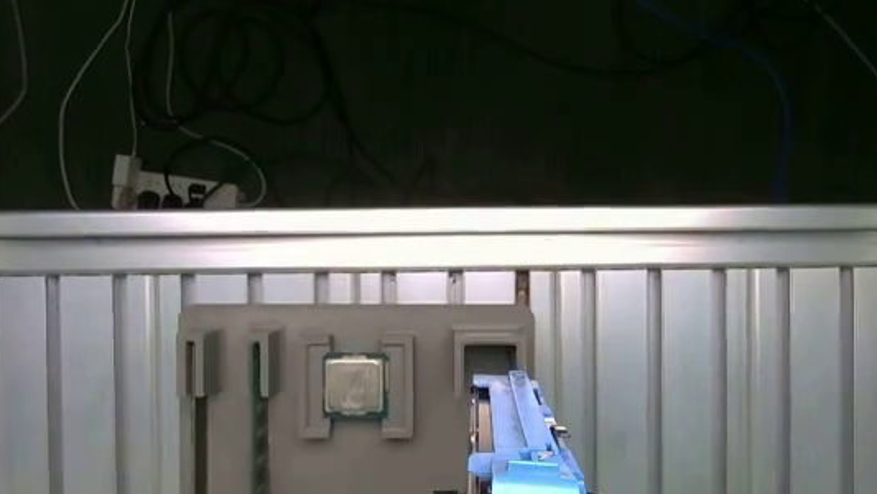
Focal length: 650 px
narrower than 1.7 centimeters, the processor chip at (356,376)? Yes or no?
no
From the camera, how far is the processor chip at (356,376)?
36.7 centimeters
